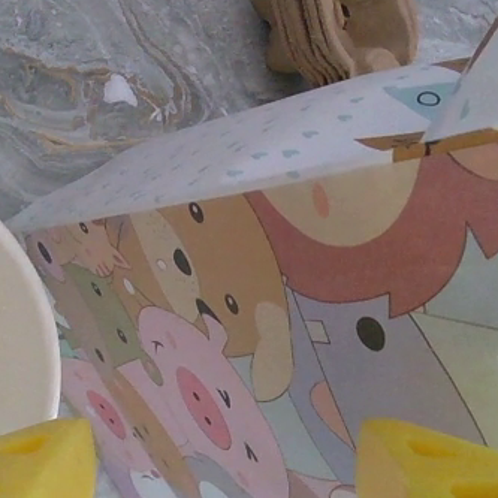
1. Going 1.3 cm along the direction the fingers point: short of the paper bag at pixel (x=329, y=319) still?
yes
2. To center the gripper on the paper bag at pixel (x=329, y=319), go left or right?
right
